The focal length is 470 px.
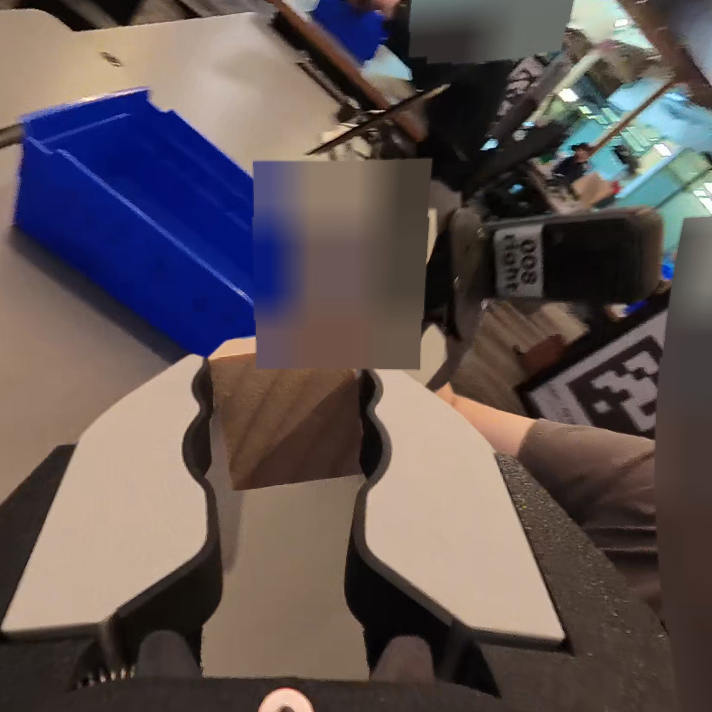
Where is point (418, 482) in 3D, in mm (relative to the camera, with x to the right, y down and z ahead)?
(11, 24, 87)

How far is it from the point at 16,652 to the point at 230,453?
0.07 meters

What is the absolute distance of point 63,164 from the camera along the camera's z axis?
0.35m

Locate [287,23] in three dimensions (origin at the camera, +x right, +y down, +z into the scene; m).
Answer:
(-0.271, -1.184, 1.778)

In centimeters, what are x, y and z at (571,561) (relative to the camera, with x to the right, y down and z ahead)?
(3.2, 3.2, 7.5)

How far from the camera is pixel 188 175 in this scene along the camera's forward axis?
0.55 m

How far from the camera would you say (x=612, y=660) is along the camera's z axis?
0.06m

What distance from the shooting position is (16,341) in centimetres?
33.2

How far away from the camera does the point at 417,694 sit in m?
0.05

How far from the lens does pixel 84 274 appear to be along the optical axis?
41.8 cm

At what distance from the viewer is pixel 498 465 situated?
9.3cm

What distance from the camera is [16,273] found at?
0.37 m

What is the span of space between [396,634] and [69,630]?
0.05 m

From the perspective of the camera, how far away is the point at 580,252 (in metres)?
0.26
